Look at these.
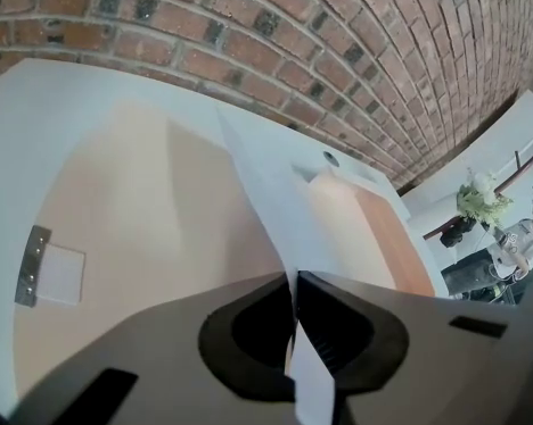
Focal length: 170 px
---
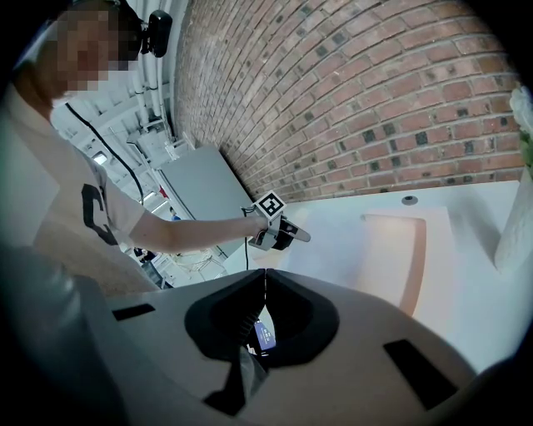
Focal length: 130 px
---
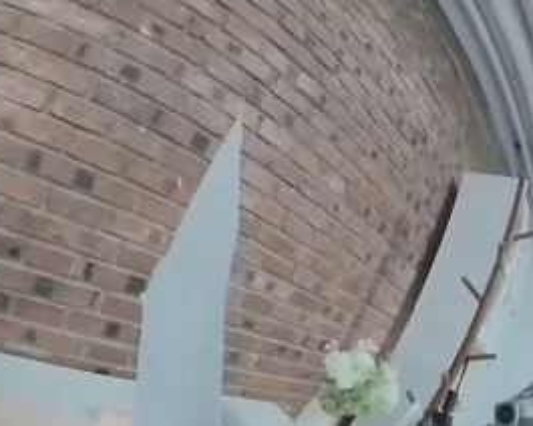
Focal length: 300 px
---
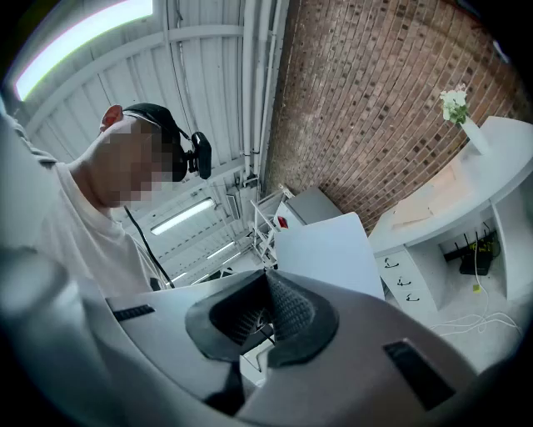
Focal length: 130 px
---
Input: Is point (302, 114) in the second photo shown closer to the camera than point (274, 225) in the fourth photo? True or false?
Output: true
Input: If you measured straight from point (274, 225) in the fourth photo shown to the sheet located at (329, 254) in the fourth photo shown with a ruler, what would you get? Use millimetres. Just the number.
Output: 1548
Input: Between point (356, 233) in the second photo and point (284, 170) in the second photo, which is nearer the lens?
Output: point (356, 233) in the second photo
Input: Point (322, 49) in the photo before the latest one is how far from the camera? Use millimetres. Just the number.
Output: 891
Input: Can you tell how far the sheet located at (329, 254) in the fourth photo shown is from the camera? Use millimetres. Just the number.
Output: 250
